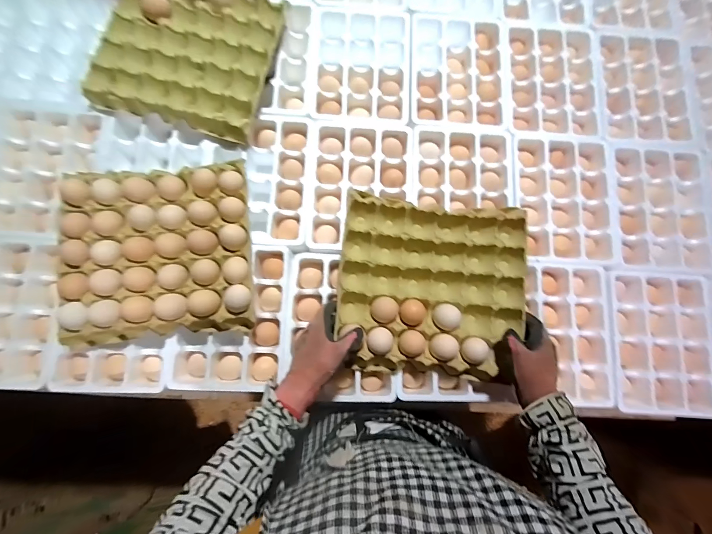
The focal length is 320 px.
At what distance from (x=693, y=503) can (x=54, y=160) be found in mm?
1637

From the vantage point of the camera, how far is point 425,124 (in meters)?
0.589

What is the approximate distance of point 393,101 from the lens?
61.0 centimetres

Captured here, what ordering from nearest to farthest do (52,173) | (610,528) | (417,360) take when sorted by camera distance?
1. (610,528)
2. (417,360)
3. (52,173)

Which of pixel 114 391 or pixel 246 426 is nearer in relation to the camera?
pixel 246 426

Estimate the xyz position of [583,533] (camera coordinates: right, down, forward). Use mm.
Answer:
(249, 292, 350)

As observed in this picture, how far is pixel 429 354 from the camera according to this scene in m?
0.509

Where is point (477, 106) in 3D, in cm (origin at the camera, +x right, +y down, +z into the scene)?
(23.0, -30.5, 60.8)

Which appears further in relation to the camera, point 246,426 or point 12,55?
point 12,55

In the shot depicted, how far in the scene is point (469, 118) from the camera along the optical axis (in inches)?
24.64

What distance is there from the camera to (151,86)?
0.555m

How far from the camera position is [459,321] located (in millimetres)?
498

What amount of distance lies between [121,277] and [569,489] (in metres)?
0.672

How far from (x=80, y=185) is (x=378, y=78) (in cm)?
54.6

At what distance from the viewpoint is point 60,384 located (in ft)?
1.711

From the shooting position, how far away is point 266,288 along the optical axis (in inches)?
22.35

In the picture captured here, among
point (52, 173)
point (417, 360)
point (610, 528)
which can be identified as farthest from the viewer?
point (52, 173)

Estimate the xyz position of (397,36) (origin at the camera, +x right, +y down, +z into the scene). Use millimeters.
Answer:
(81, -446, 620)

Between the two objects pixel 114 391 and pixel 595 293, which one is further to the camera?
pixel 595 293

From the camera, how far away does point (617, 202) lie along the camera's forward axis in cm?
58.4

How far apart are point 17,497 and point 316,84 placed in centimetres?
180.6

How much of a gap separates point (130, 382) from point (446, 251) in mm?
562

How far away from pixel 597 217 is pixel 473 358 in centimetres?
37.5
